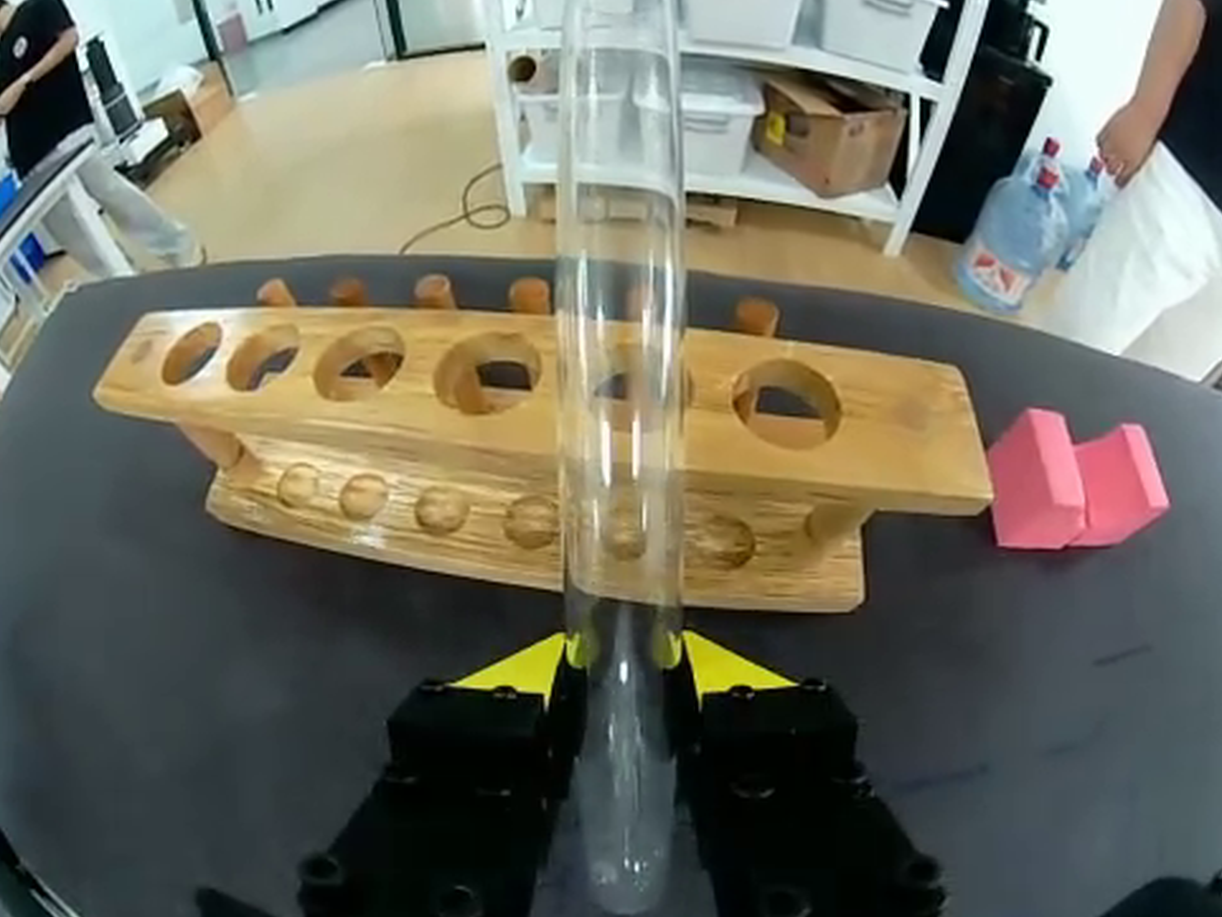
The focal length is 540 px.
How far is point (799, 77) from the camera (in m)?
1.173
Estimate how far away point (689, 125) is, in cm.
118.0
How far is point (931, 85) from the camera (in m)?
0.948
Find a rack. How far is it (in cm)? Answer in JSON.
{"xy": [506, 44], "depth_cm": 99.7}
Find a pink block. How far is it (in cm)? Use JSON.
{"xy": [1037, 511], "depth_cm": 15.6}
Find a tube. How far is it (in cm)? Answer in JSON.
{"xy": [618, 214], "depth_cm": 8.8}
